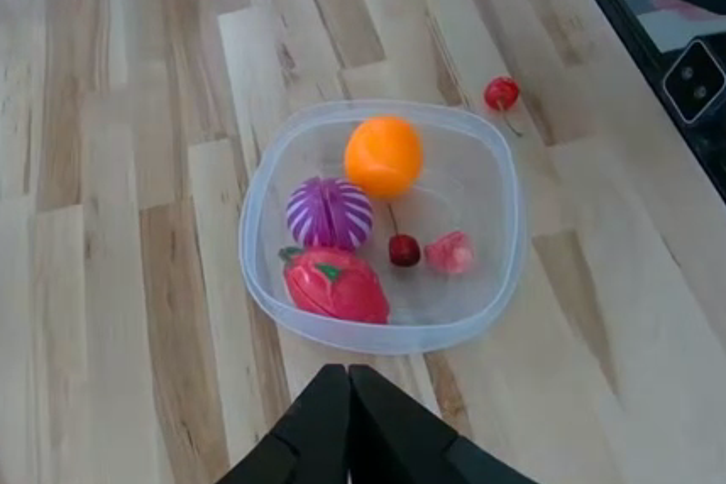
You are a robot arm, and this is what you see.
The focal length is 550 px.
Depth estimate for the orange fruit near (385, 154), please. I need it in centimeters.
Roughly 35.9 cm.
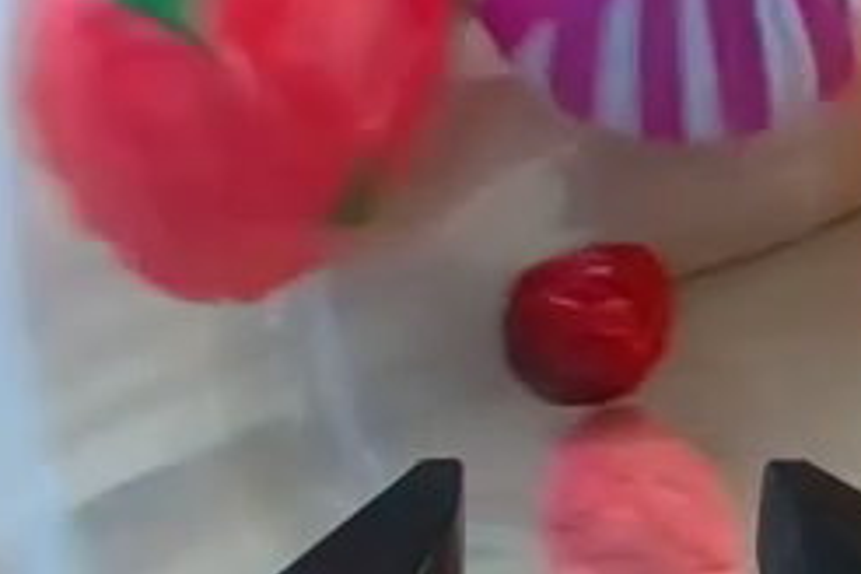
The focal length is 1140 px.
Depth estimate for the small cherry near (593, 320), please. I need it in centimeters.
Roughly 14.6 cm.
